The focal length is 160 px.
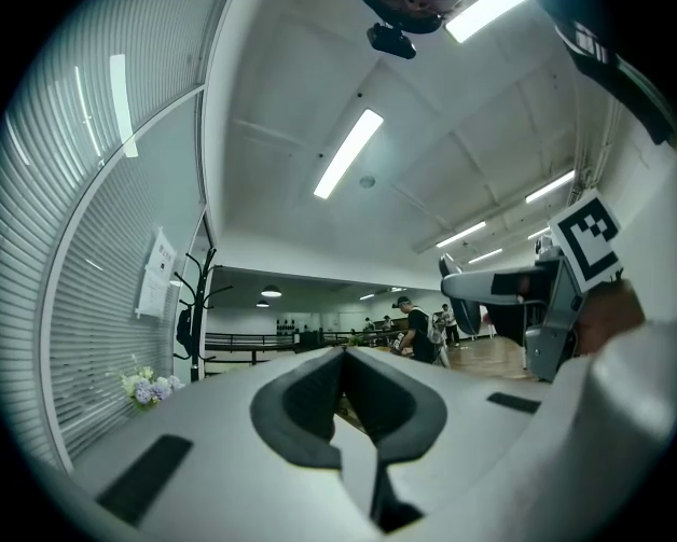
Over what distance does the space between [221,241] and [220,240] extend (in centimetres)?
2.4

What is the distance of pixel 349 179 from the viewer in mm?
2717

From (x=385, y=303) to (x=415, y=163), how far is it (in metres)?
4.69

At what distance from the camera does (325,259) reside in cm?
318.8

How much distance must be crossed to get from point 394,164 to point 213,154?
102.64 inches

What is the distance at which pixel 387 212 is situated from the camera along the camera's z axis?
3594 mm

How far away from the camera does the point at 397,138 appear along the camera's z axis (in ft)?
6.47

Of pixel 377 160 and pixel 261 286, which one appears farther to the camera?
pixel 261 286

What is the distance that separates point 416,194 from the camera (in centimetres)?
307.1

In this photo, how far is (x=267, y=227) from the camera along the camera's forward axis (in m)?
2.74

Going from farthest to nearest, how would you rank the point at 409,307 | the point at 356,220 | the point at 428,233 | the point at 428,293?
the point at 428,293 → the point at 428,233 → the point at 356,220 → the point at 409,307

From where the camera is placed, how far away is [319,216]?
3436mm

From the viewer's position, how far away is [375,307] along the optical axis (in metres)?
5.46

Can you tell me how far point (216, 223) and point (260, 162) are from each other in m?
1.19

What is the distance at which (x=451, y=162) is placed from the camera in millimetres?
2256

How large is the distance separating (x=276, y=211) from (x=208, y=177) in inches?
71.17

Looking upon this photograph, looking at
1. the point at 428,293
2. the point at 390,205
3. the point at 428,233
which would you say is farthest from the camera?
the point at 428,293

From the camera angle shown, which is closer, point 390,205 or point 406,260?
point 390,205

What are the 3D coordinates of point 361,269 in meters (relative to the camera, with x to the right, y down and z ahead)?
(0.523, -0.024, 3.626)

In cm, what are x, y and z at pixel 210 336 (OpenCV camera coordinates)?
(-398.5, 205.1, 412.4)

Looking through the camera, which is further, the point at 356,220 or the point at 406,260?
the point at 406,260

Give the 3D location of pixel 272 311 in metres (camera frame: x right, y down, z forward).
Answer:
(-2.266, 1.401, 5.252)

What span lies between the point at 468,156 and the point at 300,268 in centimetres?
372.7
